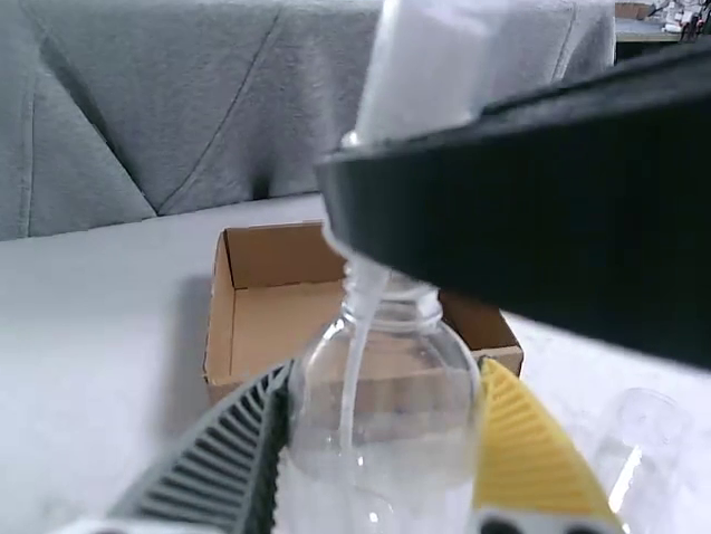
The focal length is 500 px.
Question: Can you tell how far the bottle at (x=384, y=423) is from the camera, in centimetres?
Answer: 9.9 cm

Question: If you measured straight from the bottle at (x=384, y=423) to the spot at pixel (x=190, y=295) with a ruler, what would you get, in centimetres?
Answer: 30.3 cm

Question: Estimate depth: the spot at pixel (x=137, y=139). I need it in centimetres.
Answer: 42.8 cm

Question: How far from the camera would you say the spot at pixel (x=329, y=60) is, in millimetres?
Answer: 445 mm

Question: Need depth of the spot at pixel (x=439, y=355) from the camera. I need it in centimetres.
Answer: 10.0 cm

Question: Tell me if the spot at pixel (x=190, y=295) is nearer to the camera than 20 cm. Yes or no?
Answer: no

